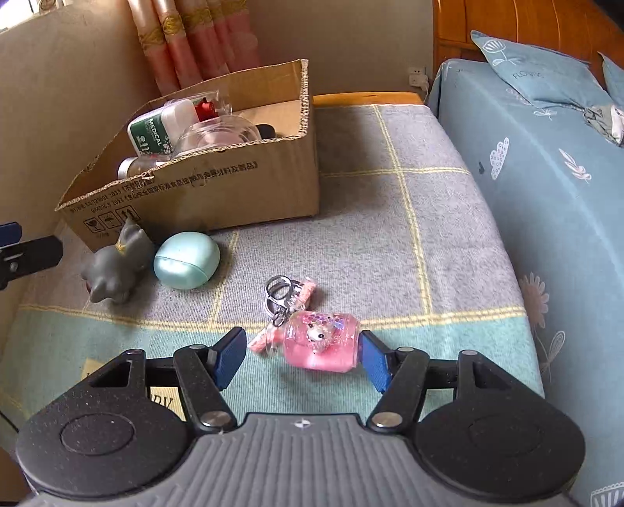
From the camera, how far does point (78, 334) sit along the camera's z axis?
211 mm

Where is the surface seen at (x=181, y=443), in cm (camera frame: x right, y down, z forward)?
(-2.3, 3.5, 4.6)

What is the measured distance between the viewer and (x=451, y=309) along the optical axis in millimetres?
173

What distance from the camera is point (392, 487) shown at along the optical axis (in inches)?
1.46

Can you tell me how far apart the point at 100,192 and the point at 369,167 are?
24.8 centimetres

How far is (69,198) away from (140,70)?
531 mm

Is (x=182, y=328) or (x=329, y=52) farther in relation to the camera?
(x=329, y=52)

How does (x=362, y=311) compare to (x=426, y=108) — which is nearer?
(x=362, y=311)

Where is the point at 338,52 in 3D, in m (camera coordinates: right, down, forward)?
(0.163, -0.932, 1.002)

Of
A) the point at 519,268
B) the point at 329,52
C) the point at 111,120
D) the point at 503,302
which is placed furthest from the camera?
the point at 329,52

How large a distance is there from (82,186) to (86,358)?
18.2 centimetres

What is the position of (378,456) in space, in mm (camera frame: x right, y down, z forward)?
(15, 36, 45)

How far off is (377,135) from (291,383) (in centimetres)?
27.6

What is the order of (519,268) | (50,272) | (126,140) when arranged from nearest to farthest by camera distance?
(50,272)
(126,140)
(519,268)

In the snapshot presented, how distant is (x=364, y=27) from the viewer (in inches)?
35.02

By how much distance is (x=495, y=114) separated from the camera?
0.566 meters

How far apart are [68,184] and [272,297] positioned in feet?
1.467

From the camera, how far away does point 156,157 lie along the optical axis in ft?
0.849

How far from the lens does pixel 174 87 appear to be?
1.818 feet

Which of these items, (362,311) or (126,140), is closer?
(362,311)

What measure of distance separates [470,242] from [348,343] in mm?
142

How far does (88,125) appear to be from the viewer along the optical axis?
0.396 meters

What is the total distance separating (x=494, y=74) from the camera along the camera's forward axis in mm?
677
